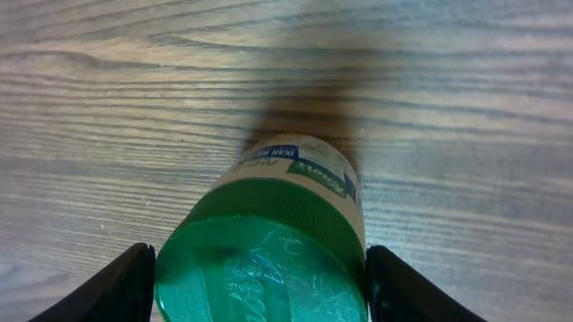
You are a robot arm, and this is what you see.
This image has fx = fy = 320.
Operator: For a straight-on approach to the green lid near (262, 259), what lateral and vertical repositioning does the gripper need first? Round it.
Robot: Move 0 cm to the left and 1 cm up.
